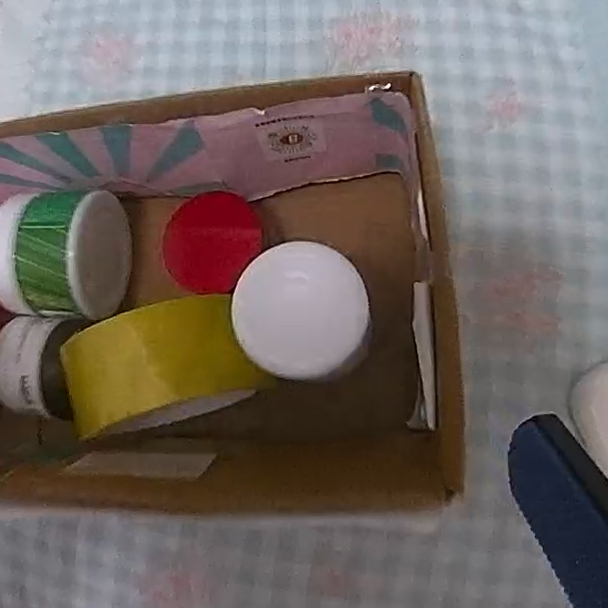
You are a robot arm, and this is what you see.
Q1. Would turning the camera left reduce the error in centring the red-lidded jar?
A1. yes

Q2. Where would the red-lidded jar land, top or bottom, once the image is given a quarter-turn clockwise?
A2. top

